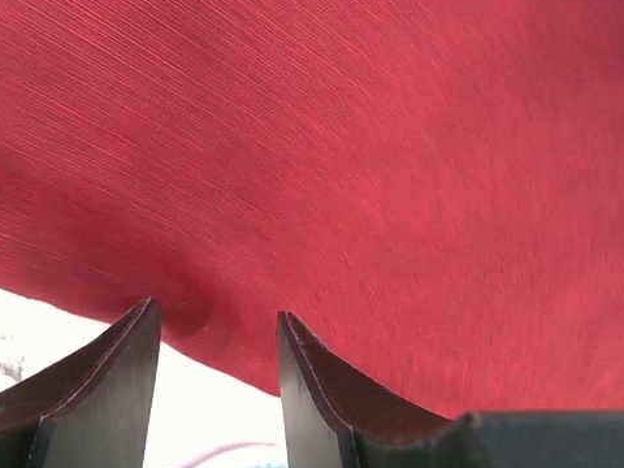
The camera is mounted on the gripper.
Prompt: Should the hand be moved left or right to match up with the cloth at (x=382, y=141)?
Response: right

Prompt: Forward distance along the gripper's pointing direction, fingertips to the cloth at (x=382, y=141)?
Response: about 2.7 inches

